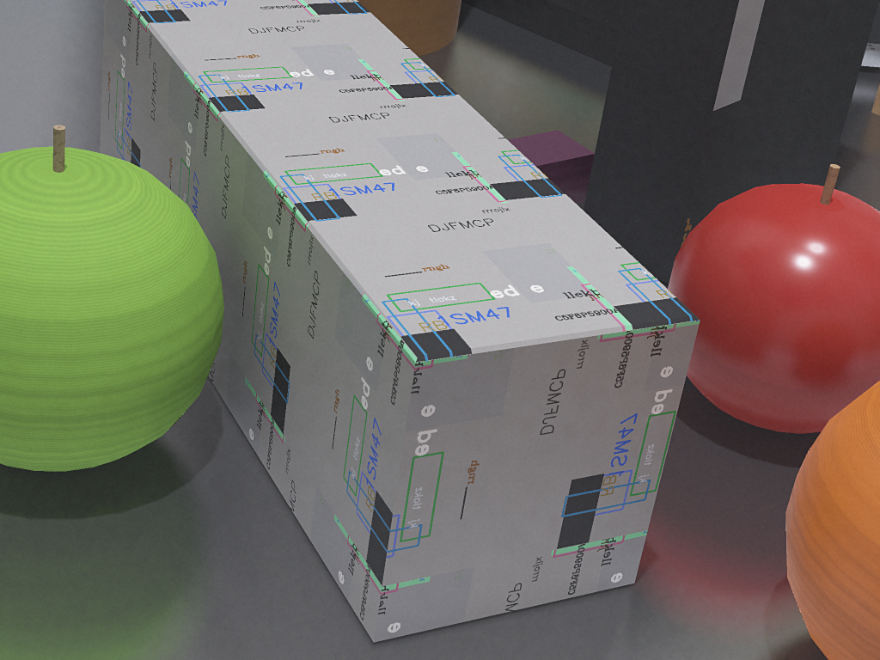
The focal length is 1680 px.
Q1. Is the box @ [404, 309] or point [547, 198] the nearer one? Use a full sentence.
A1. Of the two, the box @ [404, 309] and point [547, 198], the one nearest the camera is the box @ [404, 309].

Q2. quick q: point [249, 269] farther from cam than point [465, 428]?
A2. yes

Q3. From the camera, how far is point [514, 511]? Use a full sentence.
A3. Relative to the camera, point [514, 511] sits at a depth of 350 mm.

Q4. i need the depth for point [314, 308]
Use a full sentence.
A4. From where the picture was taken, point [314, 308] is about 358 mm away.

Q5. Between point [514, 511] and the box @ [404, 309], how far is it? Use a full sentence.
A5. Measured in 3D, the distance from the box @ [404, 309] to point [514, 511] is 51 mm.

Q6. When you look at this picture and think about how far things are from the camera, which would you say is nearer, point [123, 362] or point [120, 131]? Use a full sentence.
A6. Of point [123, 362] and point [120, 131], nearest the camera position is point [123, 362].

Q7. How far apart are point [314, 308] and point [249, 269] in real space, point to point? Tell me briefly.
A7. Point [314, 308] and point [249, 269] are 39 mm apart.

